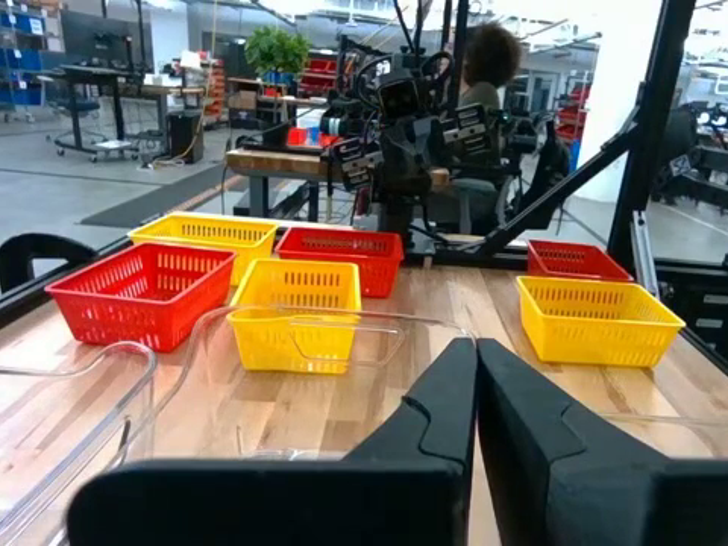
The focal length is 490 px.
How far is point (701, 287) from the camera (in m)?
0.82
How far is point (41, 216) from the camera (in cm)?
330.1
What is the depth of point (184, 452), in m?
0.34
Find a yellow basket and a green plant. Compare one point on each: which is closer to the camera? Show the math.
Yellow basket: pixel (596, 328), depth ≈ 49.9 cm
Green plant: pixel (276, 47), depth ≈ 174.7 cm
Compare the depths: 49.9 < 174.7
Closer: yellow basket
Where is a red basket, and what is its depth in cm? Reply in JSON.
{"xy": [163, 272], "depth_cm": 56.6}
